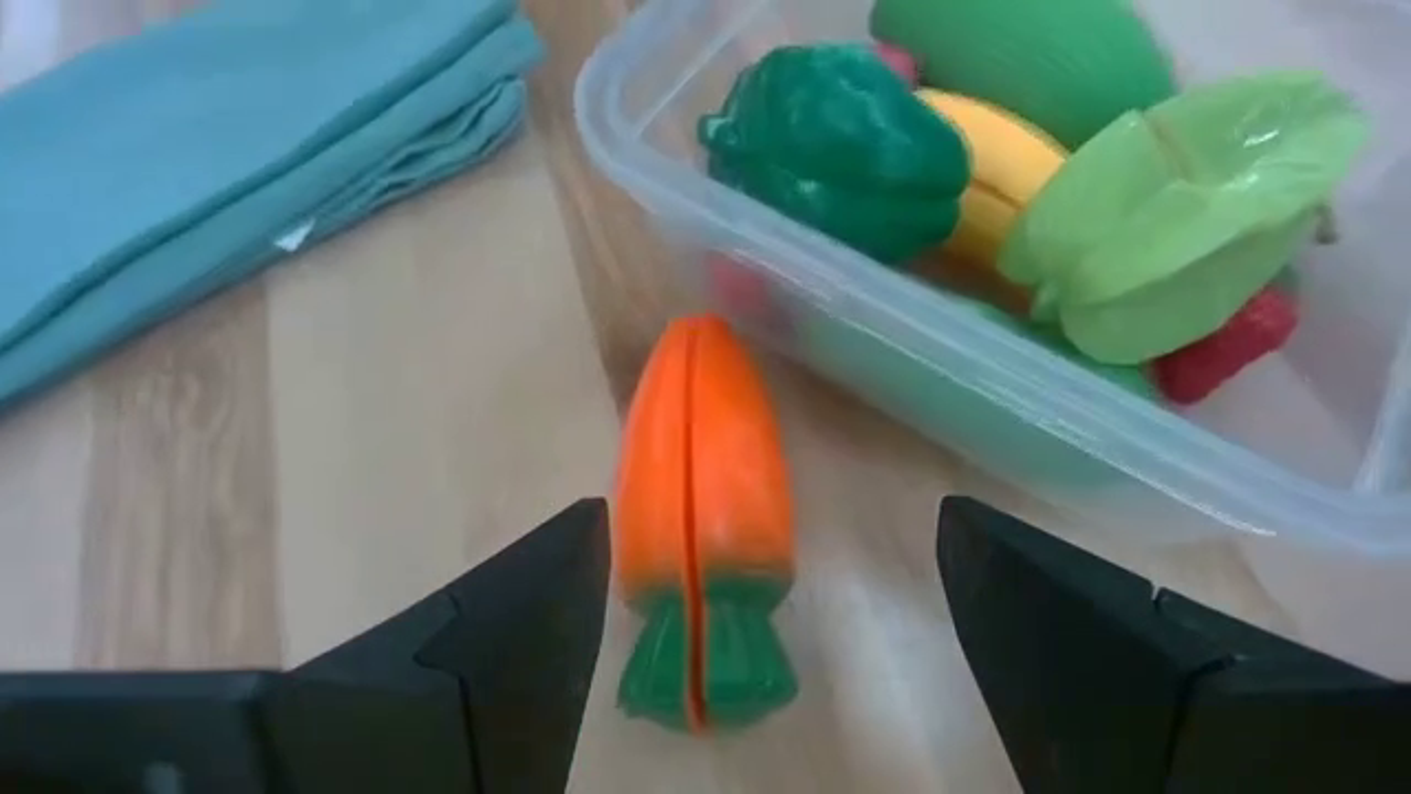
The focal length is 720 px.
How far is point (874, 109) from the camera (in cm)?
13.7
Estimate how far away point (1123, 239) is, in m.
0.14
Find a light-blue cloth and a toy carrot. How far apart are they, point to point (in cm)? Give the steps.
Light-blue cloth: pixel (223, 135), depth ≈ 21.1 cm
Toy carrot: pixel (702, 514), depth ≈ 13.7 cm
Offset in the image plane ≈ 17.5 cm
Depth offset = 21.1 - 13.7 = 7.4 cm
Total distance = √(offset in the image plane² + depth offset²) = √(17.5² + 7.4²) = 19.0 cm
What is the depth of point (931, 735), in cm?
15.2
